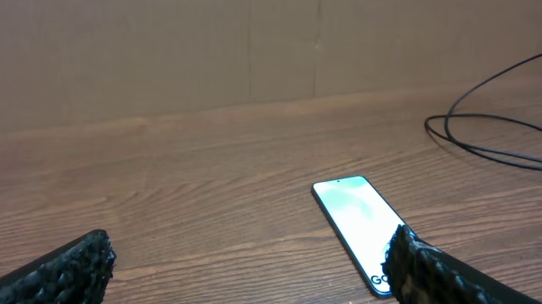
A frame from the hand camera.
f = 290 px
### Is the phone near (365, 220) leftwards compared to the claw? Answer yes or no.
No.

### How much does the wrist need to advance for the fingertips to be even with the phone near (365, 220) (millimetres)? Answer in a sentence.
The along-axis distance from the fingertips to the phone near (365, 220) works out to 179 mm.

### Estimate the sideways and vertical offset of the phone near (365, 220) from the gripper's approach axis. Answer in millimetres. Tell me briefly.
It's 121 mm right and 144 mm down.

